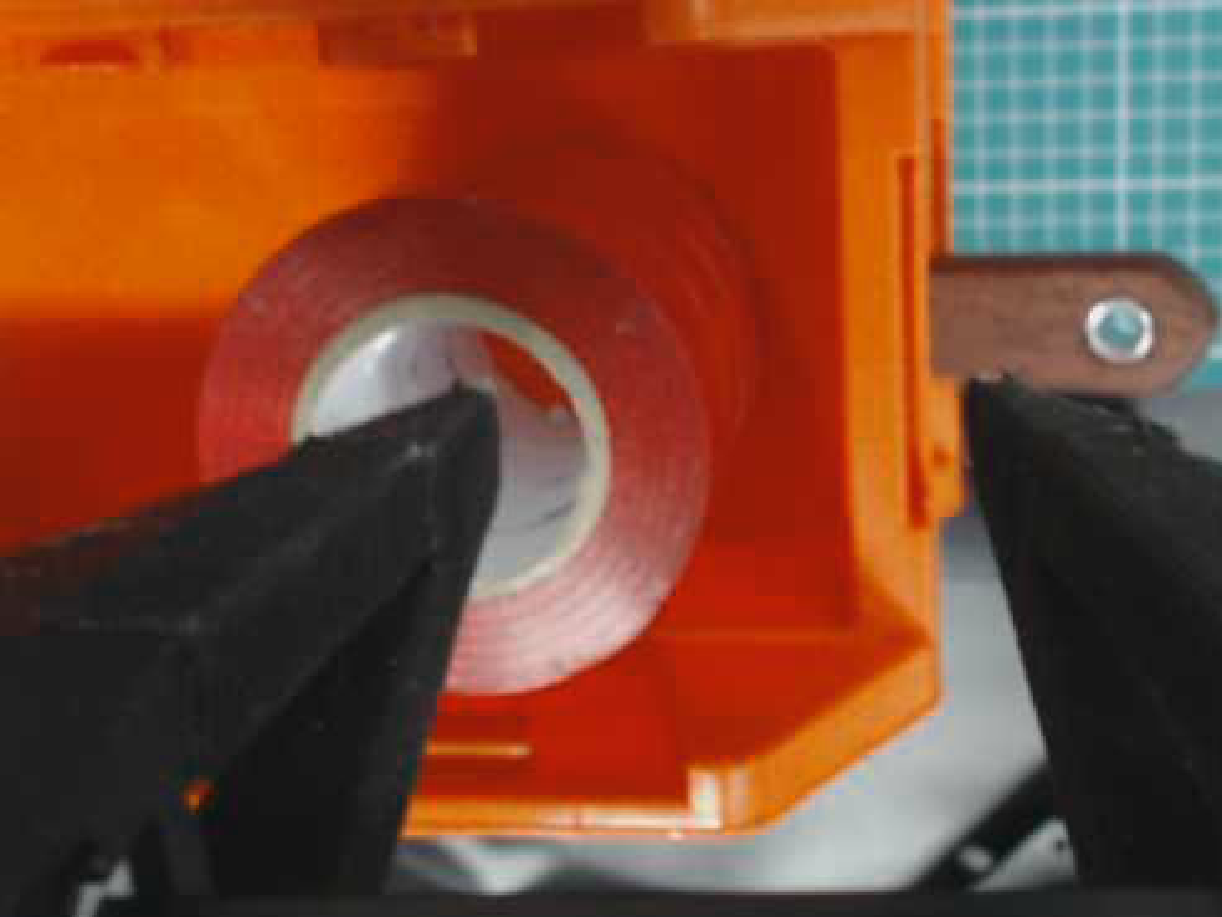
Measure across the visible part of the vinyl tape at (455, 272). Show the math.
True size ~ 5.9 cm
Edge pixels: (279, 253), (664, 594)
Apparent size = sqrt((664 - 279)**2 + (594 - 253)**2) = 514 px
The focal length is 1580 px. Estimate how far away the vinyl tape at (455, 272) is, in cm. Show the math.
Distance = focal length * true size / apparent size = 1580 * 5.9 / 514 = 18.1 cm
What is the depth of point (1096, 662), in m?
0.137
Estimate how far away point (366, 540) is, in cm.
11.7
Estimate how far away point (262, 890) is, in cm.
12.0
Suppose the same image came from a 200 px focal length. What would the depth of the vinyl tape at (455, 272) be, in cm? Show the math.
Distance = focal length * true size / apparent size = 200 * 5.9 / 514 = 2.3 cm
